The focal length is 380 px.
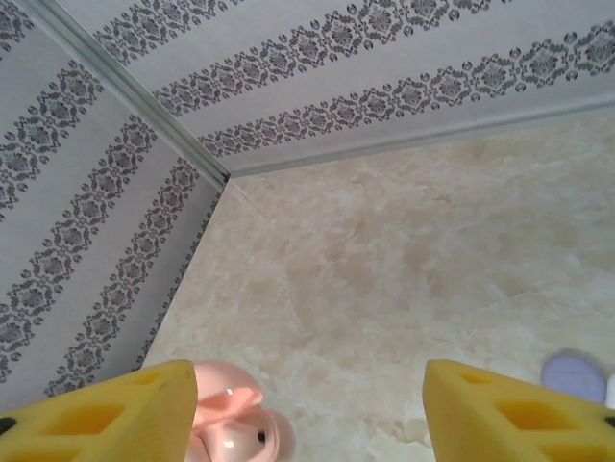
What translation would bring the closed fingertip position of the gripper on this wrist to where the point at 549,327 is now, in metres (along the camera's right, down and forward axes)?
(0.252, 0.062, 0.299)

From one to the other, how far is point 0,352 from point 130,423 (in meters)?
0.707

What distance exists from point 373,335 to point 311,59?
42.7 cm

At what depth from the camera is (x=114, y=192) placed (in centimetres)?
74.3

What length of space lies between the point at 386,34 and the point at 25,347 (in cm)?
74.1

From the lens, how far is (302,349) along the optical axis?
53.6 centimetres

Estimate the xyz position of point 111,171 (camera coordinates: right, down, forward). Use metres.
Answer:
(-0.385, -0.124, 0.739)

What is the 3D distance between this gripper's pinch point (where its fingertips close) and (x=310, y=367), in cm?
44.5

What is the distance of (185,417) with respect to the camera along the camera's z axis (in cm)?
8.7

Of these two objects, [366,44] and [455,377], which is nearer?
[455,377]

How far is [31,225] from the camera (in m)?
0.625

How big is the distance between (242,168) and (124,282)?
0.364 m

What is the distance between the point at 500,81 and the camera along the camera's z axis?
0.529m

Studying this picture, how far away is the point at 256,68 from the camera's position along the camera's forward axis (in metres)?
0.641

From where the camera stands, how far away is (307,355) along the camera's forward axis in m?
0.527

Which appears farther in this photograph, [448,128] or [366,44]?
[448,128]

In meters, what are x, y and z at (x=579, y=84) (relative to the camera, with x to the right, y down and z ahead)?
(0.363, -0.201, 0.498)

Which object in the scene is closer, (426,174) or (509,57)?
(509,57)

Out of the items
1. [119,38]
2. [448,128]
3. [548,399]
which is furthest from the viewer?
[119,38]

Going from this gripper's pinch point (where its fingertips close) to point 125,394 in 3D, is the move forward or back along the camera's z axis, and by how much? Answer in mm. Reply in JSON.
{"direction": "back", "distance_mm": 21}

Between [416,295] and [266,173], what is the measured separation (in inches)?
18.07

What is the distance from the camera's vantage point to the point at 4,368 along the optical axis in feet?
1.930

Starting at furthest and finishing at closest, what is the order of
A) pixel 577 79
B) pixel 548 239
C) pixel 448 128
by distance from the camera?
pixel 448 128, pixel 577 79, pixel 548 239

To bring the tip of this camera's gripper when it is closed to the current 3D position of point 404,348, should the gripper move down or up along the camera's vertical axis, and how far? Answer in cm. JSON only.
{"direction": "down", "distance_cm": 10.3}

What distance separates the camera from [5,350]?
590 mm

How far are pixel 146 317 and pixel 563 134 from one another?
0.800 meters

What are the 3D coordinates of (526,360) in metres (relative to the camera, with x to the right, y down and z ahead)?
(0.226, 0.130, 0.388)
